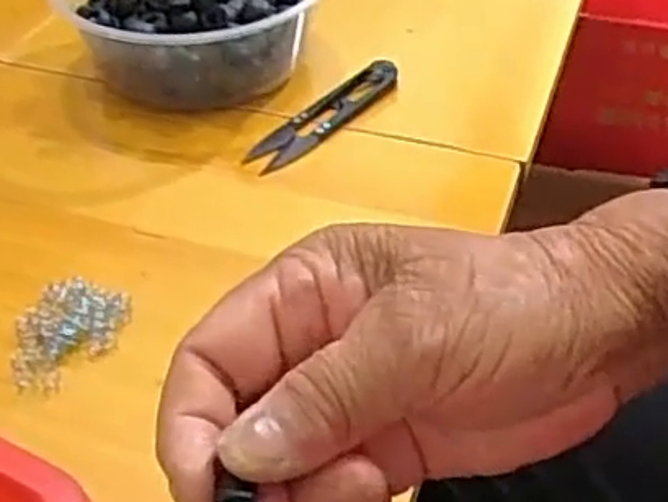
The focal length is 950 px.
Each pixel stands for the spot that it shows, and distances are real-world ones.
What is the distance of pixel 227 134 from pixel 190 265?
0.304 feet

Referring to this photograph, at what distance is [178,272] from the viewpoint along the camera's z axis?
404 millimetres

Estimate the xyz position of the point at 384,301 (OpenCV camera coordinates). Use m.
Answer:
(0.013, 0.013, 0.236)

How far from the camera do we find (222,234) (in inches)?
16.53

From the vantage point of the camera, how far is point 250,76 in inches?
18.88

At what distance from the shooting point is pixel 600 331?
0.24 m

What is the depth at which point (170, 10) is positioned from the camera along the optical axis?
48.1 centimetres

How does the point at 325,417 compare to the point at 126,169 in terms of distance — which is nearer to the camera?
the point at 325,417

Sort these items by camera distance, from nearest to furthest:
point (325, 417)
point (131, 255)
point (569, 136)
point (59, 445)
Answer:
point (325, 417)
point (59, 445)
point (131, 255)
point (569, 136)

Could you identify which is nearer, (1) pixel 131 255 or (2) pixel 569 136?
(1) pixel 131 255

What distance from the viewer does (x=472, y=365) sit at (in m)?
0.23

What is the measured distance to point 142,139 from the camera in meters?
0.47

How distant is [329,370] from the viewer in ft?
0.76

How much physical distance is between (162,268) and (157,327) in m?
0.04

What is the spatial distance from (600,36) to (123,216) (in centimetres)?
55.3

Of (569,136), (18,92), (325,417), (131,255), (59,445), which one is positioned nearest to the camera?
(325,417)

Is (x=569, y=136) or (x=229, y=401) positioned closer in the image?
(x=229, y=401)

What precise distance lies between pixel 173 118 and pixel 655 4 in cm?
85.3

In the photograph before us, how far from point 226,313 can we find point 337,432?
0.143 feet

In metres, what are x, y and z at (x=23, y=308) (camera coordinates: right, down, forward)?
(-0.125, 0.023, 0.389)

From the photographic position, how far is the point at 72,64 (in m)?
0.52

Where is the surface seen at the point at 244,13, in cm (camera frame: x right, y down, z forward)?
(-4.5, -11.8, 47.2)

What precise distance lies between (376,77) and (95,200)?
6.27 inches
